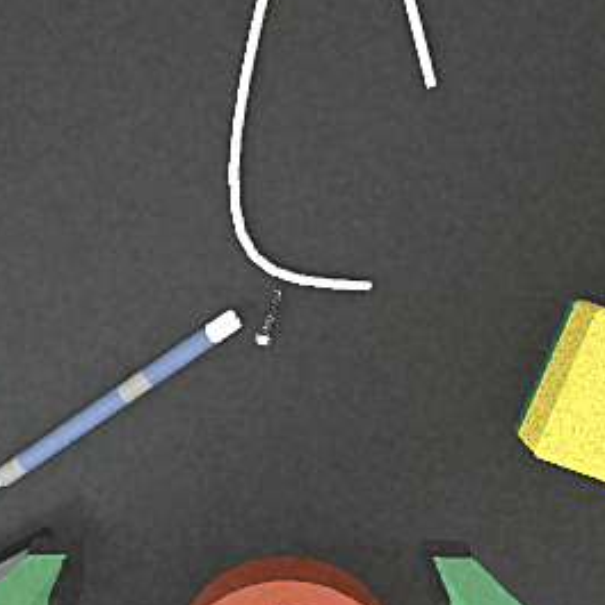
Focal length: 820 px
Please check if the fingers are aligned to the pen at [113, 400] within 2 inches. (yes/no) no
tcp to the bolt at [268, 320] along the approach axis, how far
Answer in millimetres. 212 millimetres
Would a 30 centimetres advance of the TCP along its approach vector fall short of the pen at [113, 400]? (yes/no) no
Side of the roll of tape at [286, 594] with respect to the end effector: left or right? right
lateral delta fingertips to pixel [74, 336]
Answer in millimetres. left by 82 millimetres
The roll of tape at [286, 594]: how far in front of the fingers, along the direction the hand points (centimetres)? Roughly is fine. 19 centimetres
